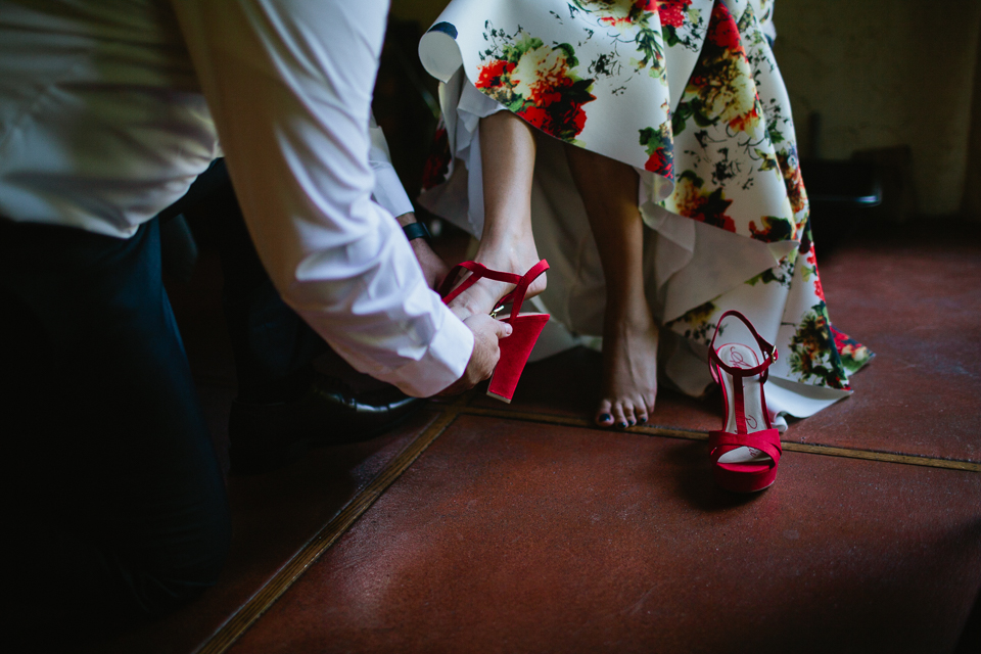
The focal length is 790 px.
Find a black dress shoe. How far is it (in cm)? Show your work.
Position in the image: (310, 423)
Endpoints: (230, 444), (422, 399)
Size in the image = √((422 - 230)² + (444 - 399)²) = 197 px
Real size ≈ 27.8 cm
Distance from the camera = focal length · real size / size in the image = 790 · 27.8 / 197 = 111.5 cm
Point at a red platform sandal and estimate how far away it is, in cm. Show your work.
Position in the image: (743, 415)
Endpoints: (737, 311), (747, 491)
Size in the image = √((747 - 737)² + (491 - 311)²) = 180 px
Real size ≈ 25.0 cm
Distance from the camera = focal length · real size / size in the image = 790 · 25.0 / 180 = 109.7 cm
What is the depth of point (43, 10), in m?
0.664
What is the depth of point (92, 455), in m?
0.820
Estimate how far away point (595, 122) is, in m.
1.162
